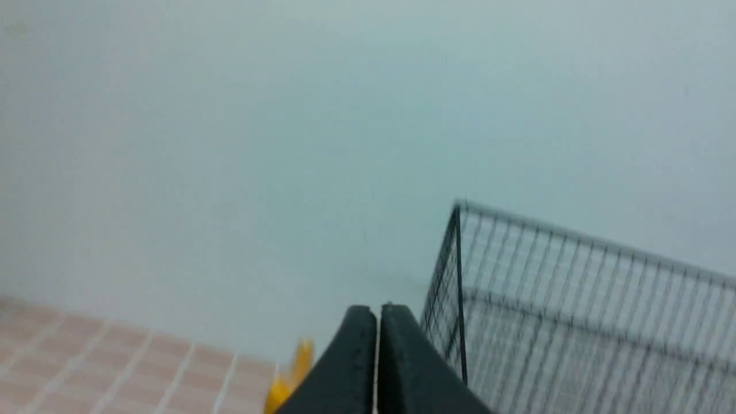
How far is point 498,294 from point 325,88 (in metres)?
0.30

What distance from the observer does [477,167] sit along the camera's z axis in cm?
55.2

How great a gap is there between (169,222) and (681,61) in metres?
0.55

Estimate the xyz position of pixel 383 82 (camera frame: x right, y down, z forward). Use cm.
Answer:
(1.4, -13.1, 51.8)

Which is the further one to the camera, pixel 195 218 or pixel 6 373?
pixel 195 218

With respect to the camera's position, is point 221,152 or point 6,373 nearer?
point 6,373

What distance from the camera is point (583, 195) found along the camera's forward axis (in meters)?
0.56

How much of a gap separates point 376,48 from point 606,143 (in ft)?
0.86

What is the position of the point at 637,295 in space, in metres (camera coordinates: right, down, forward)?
(0.305, 0.094, 0.597)

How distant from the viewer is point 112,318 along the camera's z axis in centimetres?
57.2

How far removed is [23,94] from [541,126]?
52.2 cm

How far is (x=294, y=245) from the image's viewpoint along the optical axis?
0.57 metres

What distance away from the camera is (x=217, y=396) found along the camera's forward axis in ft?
1.62

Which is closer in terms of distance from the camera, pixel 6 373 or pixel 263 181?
pixel 6 373

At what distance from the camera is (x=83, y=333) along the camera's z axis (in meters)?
0.53

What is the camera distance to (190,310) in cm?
58.6

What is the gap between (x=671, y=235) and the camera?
0.58m
